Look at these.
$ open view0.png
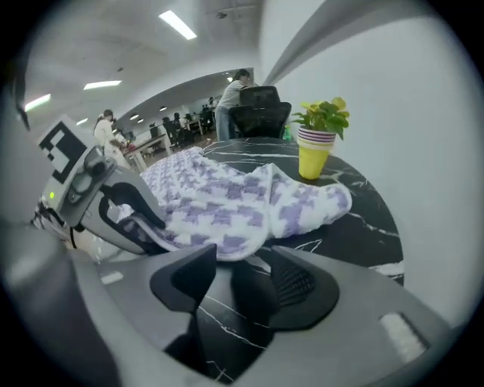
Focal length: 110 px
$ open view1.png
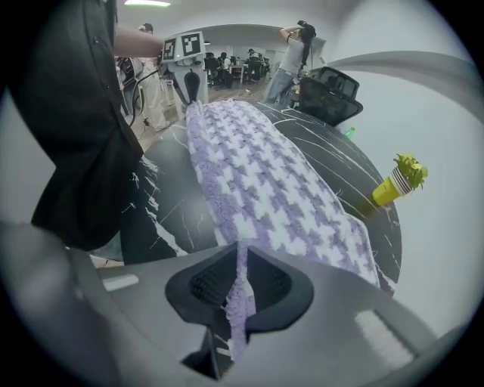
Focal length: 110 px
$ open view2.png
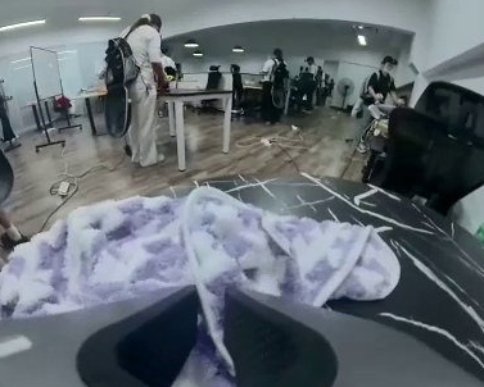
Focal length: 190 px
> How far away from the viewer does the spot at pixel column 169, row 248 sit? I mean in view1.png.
roughly 12.6 cm
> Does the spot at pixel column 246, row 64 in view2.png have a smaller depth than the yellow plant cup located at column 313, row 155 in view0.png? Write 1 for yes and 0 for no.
0
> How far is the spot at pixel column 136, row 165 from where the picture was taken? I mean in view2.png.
roughly 191.6 cm
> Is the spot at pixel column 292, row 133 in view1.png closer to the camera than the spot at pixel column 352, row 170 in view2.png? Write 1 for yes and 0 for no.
1
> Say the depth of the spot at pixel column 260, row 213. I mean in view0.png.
roughly 13.8 cm
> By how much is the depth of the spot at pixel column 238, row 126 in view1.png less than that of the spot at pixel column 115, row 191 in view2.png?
119.4 cm
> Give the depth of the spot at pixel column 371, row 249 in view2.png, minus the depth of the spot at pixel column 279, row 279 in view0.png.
12.9 cm
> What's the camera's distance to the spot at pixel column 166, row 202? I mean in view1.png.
roughly 16.1 cm
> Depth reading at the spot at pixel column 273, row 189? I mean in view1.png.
roughly 18.5 cm
